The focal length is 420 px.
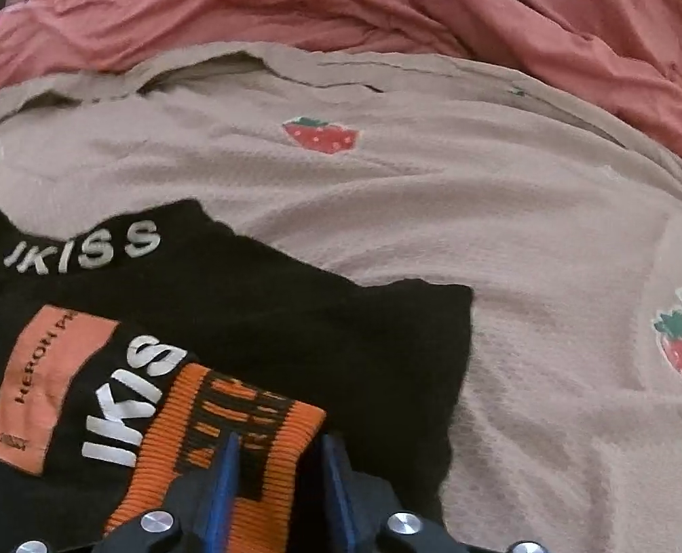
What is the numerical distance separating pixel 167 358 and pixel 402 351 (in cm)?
8.0

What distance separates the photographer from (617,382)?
16.0 cm

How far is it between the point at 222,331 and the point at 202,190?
4.72 inches

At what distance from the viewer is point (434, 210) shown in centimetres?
23.6

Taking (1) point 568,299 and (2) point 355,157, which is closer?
(1) point 568,299

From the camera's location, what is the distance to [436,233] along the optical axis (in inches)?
8.83

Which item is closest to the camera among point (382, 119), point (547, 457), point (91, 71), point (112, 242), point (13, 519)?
point (13, 519)

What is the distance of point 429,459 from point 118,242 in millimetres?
168

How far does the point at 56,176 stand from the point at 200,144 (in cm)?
11.3

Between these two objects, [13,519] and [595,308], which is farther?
[595,308]

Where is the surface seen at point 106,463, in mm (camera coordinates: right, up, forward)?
(-68, -54, 99)

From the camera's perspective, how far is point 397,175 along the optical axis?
0.824 ft

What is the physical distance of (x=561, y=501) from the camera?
0.123 metres

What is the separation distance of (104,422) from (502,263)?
19.9 cm

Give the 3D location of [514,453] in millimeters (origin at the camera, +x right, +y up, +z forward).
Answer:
(68, -63, 137)

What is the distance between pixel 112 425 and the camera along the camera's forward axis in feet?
0.351

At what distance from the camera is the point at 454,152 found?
285 millimetres

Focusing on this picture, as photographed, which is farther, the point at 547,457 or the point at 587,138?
the point at 587,138

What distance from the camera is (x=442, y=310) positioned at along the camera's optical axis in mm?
155

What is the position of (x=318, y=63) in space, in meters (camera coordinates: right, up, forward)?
(-0.016, 0.219, 0.387)

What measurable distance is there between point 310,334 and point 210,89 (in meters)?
0.313

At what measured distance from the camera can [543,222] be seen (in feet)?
0.805

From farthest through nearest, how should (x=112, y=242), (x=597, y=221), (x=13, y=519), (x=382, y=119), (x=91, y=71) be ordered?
(x=91, y=71)
(x=382, y=119)
(x=597, y=221)
(x=112, y=242)
(x=13, y=519)
